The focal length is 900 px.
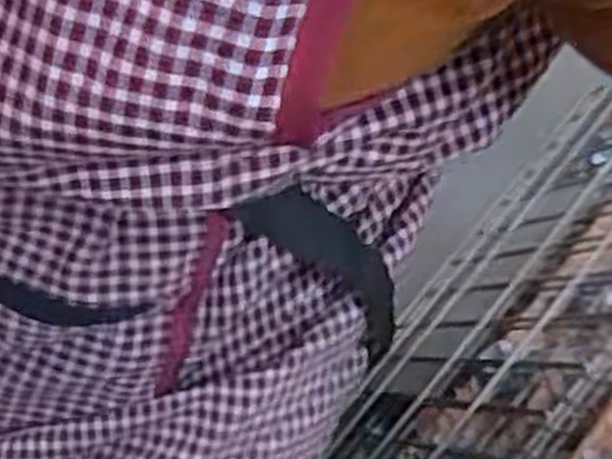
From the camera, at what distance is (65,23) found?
219 millimetres

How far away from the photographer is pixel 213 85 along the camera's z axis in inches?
8.62

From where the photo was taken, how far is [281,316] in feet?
1.48

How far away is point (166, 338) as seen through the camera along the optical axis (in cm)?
41.1

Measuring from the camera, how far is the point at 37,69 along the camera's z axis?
0.743ft

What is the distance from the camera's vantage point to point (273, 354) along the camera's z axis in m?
0.46

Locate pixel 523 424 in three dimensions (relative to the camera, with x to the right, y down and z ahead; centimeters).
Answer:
(15.9, 15.1, 80.8)

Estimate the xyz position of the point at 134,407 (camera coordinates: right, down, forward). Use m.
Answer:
(-0.082, 0.084, 0.426)

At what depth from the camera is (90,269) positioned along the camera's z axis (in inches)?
14.49

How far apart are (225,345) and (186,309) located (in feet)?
0.15

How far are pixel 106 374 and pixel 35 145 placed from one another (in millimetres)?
186

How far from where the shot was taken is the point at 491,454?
2.660 feet

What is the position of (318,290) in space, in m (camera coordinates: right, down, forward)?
(0.002, 0.028, 0.452)

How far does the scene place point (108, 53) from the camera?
0.22 m
